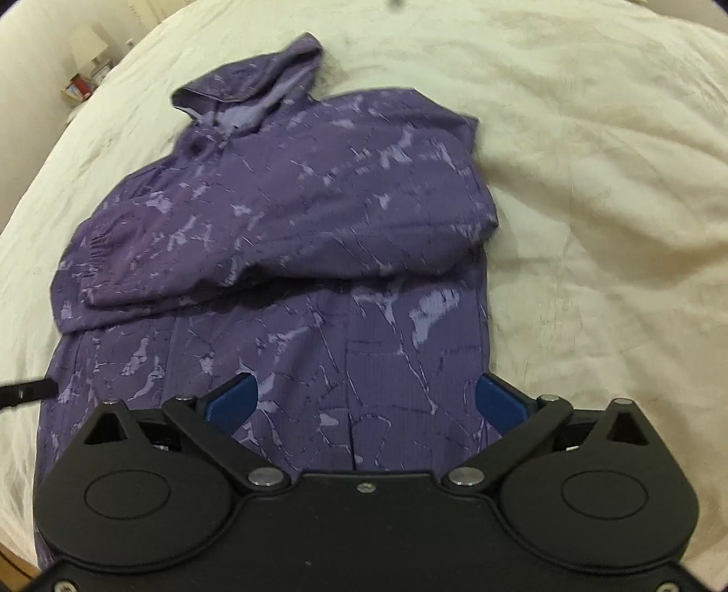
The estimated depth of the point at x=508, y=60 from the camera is twenty-seven centimetres.
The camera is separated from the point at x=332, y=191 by twenty-three centimetres.
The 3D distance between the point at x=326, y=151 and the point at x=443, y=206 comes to eleven centimetres.
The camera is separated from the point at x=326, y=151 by twenty-five centimetres.
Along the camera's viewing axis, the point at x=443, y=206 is twenty centimetres out.
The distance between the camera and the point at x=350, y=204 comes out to twenty-one centimetres.
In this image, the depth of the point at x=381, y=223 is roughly twenty centimetres.
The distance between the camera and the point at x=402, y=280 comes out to twenty centimetres.
